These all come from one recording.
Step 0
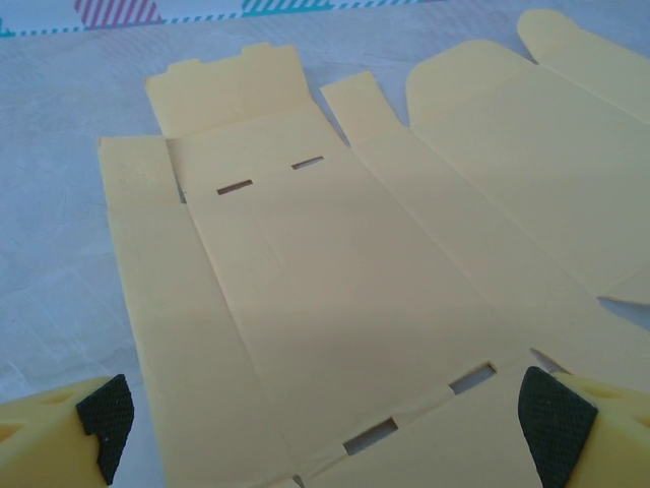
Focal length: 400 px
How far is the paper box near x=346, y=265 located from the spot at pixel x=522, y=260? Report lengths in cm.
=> 8.1 cm
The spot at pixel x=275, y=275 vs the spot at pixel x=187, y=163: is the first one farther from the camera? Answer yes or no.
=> no
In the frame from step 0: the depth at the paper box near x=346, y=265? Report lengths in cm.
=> 19.1 cm
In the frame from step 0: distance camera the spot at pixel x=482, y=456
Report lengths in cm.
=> 13.7 cm
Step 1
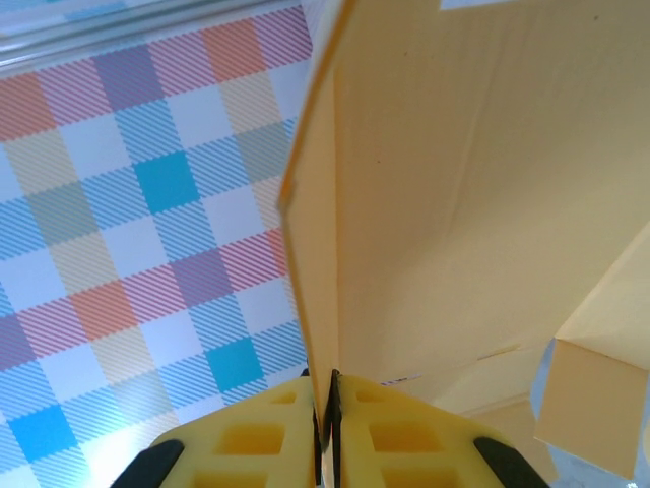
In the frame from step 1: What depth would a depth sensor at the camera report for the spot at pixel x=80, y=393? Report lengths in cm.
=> 68.7 cm
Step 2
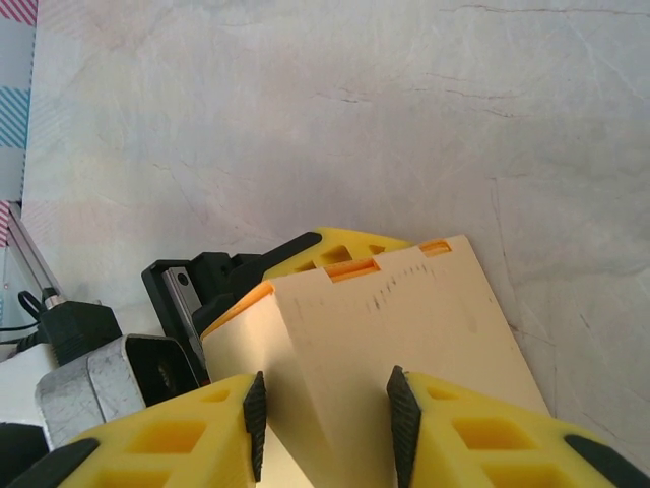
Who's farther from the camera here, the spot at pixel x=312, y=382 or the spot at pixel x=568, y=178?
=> the spot at pixel x=568, y=178
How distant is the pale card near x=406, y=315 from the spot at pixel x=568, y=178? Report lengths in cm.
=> 8.0 cm
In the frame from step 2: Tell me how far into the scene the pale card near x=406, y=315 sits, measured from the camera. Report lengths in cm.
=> 11.2 cm
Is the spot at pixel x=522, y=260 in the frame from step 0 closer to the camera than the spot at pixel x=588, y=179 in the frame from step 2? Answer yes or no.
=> no
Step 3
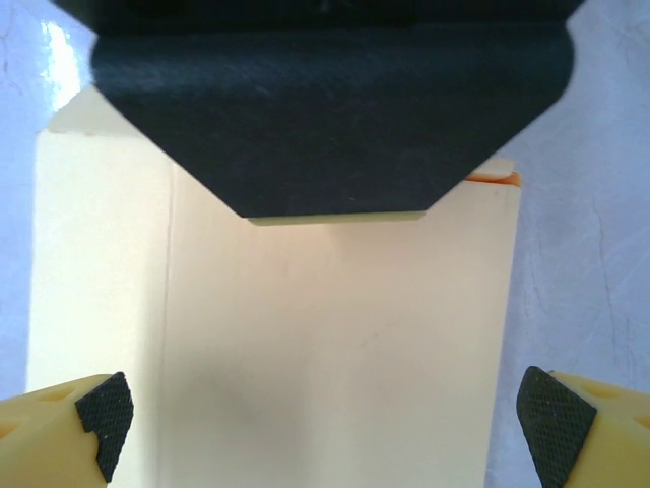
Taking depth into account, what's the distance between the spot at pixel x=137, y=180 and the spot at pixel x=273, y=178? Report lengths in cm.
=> 8.2 cm
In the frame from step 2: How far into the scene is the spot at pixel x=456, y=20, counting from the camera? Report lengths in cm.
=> 16.0 cm
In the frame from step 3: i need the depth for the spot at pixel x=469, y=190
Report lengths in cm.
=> 12.2 cm
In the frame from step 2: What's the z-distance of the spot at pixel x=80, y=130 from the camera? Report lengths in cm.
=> 42.1 cm
